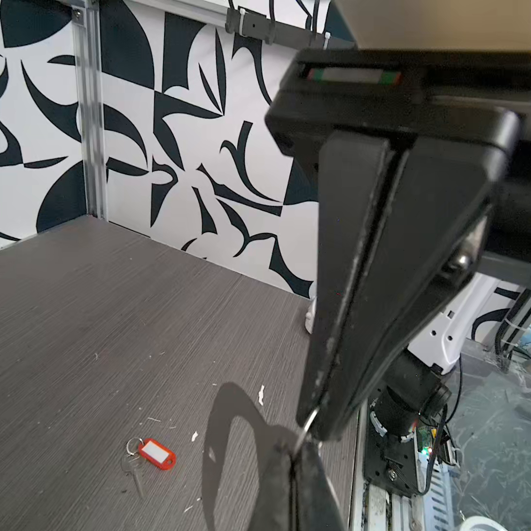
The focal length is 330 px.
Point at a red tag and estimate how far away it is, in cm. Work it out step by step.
Pixel: (152, 449)
Endpoints: (142, 444), (173, 465)
Size in pixels = sqrt((173 - 142)**2 + (465 - 444)**2) = 37 px
Actual size ~ 4.6 cm
Distance from the camera = focal length * actual size / size in pixels = 330 * 4.6 / 37 = 41.0 cm
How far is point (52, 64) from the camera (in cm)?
63.4
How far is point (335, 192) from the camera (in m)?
0.091
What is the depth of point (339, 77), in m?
0.098
